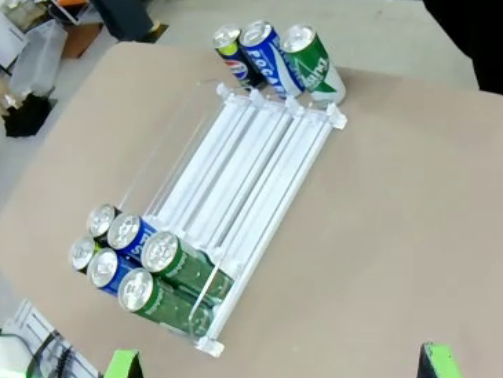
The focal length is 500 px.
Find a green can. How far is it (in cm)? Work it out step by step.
Position in the image: (146, 297)
Opposite edges: (156, 322), (173, 288)
Span in the image = √((173 − 156)² + (322 − 288)²) = 38 px
Actual span ≈ 4.5 cm
Distance from the camera = focal length × actual span / span in the image = 500 × 4.5 / 38 = 59.2 cm
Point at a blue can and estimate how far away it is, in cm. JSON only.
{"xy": [259, 42], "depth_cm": 68.8}
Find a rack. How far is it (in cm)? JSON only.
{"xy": [234, 170], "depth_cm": 76.1}
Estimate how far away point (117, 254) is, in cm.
60.0
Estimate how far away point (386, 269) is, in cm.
59.3
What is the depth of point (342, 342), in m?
0.573
